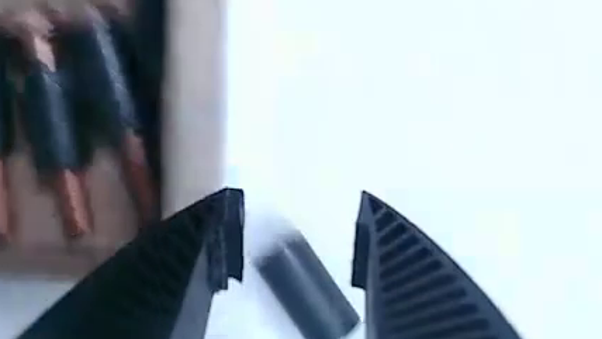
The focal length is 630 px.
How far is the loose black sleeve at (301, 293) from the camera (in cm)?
19.5
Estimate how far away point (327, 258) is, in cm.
20.5
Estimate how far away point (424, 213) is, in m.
0.202
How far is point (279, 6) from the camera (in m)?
0.211
